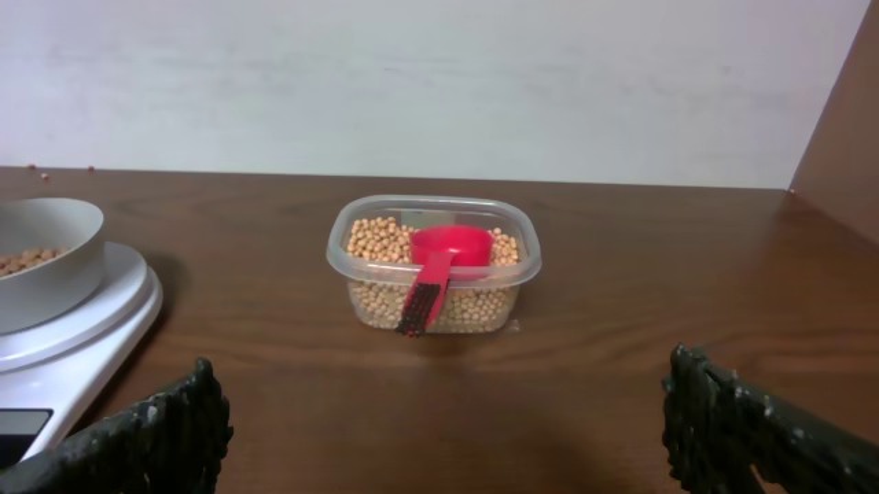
Q: How much do the fingers need to go left or right to get in line with the red scoop at column 447, row 257, in mm?
A: right: 7 mm
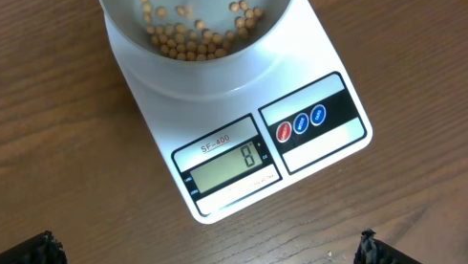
Q: How much do the fingers need to go left or right to get in line with the white scale at column 218, row 99, in mm?
A: right: 6 mm
